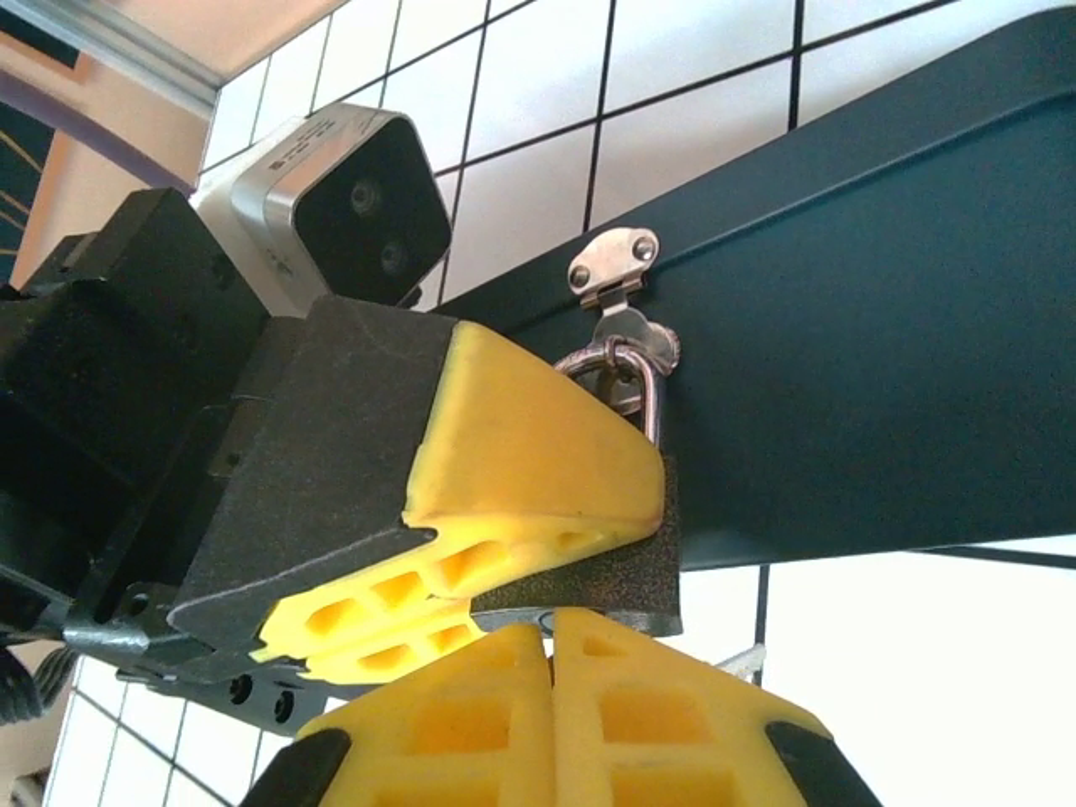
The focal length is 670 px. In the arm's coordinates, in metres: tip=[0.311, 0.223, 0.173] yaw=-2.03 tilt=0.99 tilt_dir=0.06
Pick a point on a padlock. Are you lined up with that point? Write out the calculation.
Padlock: at (629, 584)
Where the gripper would land, going straight down: (858, 646)
Offset right in the image: about 0.009 m (measured in the arm's xy plane; from this camera angle, the point appears left of the landing spot)
Offset up in the image: about 0.009 m
Image right, in the arm's axes = (cos(yaw), sin(yaw)) = (cos(-2.03), sin(-2.03)) = (-0.443, -0.896)
Image up, in the arm's axes = (-sin(yaw), cos(yaw)) = (0.896, -0.443)
Move = offset right * image right + offset up * image up = 0.009 * (-0.443, -0.896) + 0.009 * (0.896, -0.443) = (0.004, -0.012) m
New position = tip + move = (0.311, 0.223) + (0.004, -0.012) = (0.315, 0.211) m
Length of the move = sqrt(0.004^2 + (-0.012)^2) = 0.013 m
Lined up (within 0.02 m)? 0.013 < 0.02, so yes
